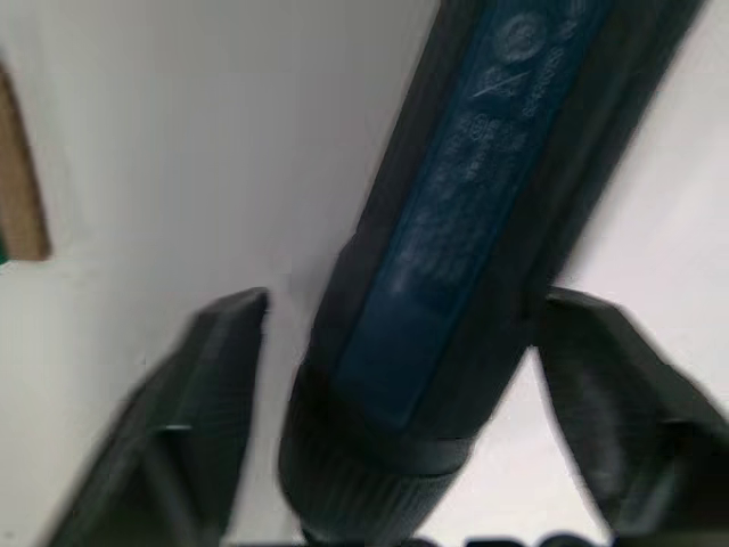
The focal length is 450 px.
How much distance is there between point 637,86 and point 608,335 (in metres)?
0.040

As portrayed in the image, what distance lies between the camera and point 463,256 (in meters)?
0.073

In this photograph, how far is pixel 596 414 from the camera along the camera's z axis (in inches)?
2.95

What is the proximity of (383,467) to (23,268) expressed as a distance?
11.0 centimetres

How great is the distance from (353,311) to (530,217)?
0.114 feet

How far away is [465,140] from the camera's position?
0.070 meters

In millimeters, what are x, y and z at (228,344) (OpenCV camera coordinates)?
(-24, 14, 79)

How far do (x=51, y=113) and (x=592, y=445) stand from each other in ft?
0.450

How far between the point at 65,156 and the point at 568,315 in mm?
121

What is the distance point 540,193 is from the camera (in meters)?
0.070

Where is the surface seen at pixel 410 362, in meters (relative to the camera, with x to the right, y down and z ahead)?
(0.009, 0.017, 0.079)

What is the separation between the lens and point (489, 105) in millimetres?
68

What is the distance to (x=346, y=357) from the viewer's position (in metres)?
0.084

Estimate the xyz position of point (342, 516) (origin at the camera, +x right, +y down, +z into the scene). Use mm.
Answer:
(-4, 54, 95)

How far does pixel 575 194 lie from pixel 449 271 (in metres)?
0.024

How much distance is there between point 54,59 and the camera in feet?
0.340

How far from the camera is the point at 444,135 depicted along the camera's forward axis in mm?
71

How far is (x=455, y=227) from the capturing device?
0.072m
